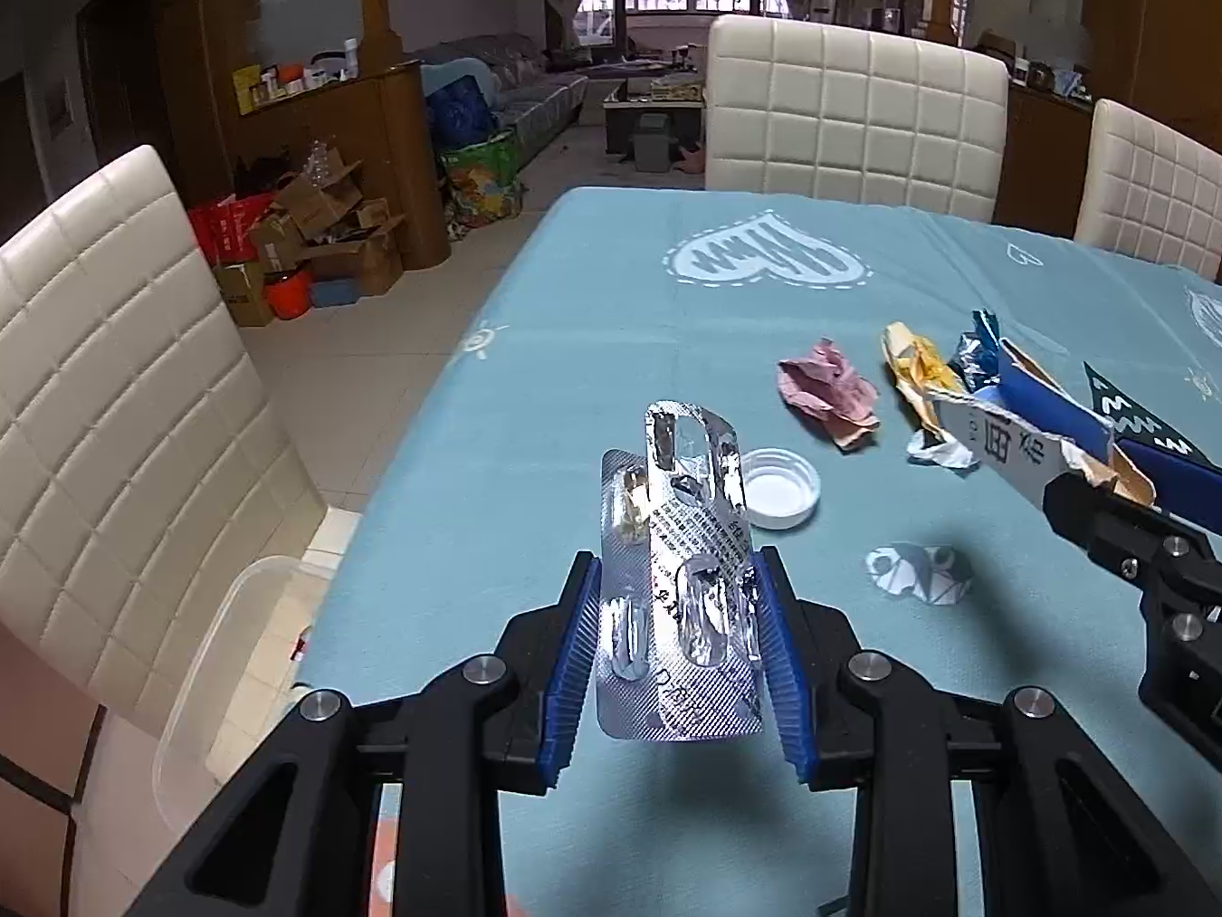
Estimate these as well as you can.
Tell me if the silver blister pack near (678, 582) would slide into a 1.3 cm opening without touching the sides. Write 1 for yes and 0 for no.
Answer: 0
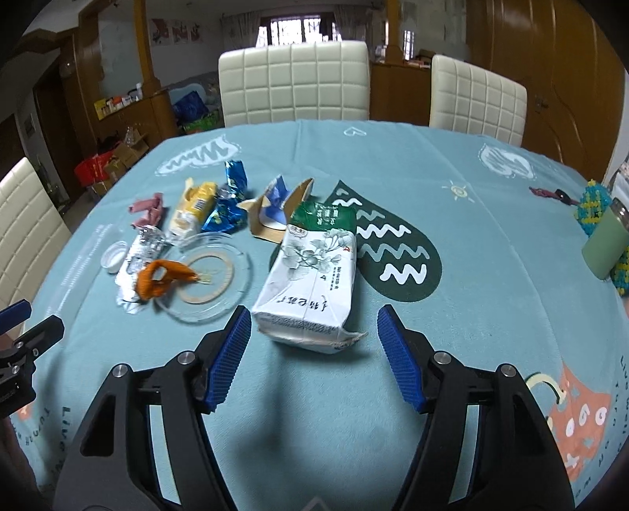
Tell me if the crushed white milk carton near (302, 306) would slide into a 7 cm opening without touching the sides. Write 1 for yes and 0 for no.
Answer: 1
